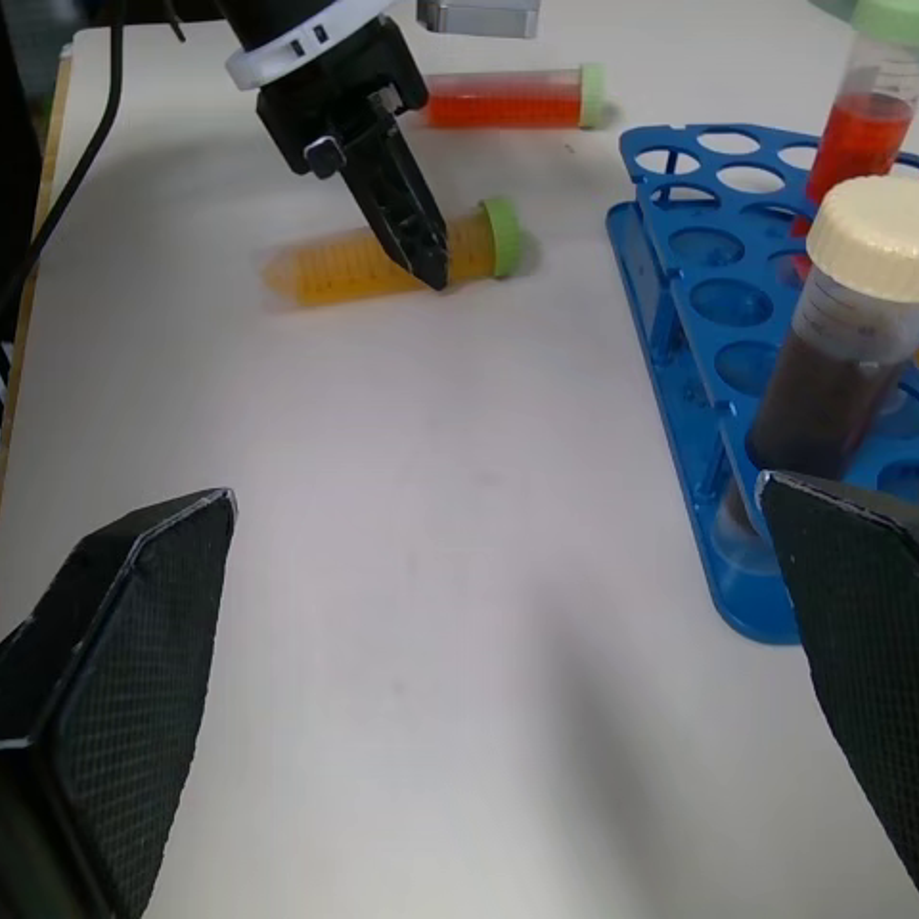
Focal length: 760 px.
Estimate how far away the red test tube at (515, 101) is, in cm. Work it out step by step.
Real size ~ 3.0 cm
Edges: (513, 73), (517, 127)
Apparent size = sqrt((517 - 513)**2 + (127 - 73)**2) = 54 px
Depth = focal length * real size / apparent size = 760 * 3.0 / 54 = 42.2 cm
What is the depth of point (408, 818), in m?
0.190
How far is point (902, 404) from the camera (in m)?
0.227
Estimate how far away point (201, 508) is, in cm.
8.9
